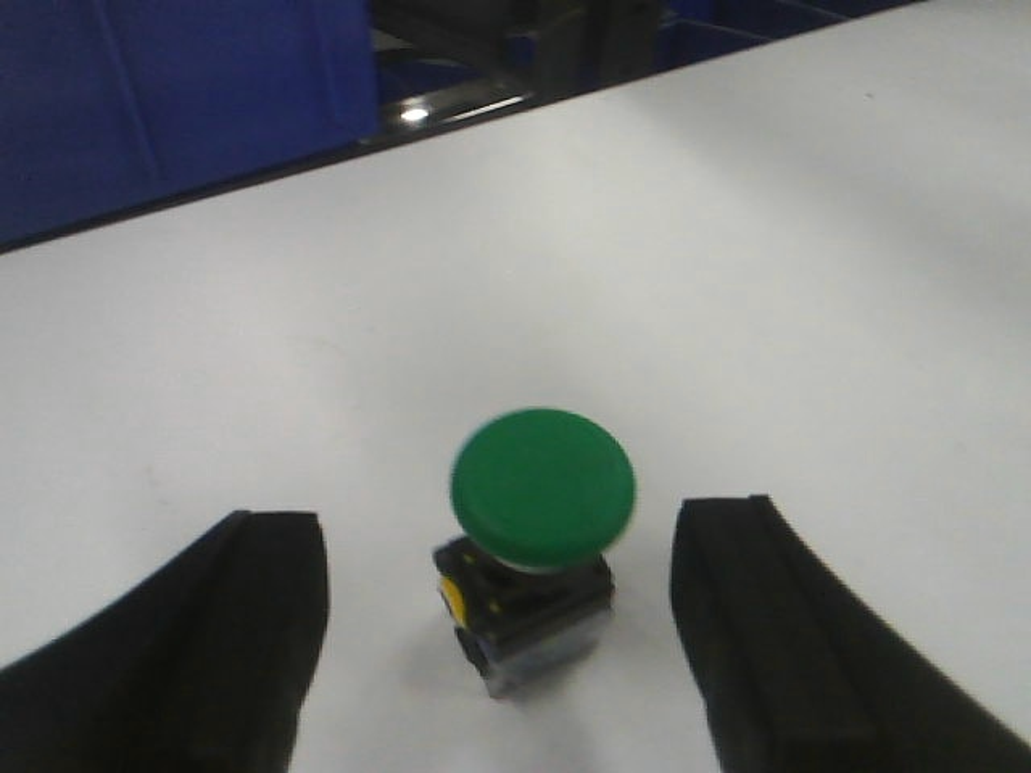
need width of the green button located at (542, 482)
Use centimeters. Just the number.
3.9

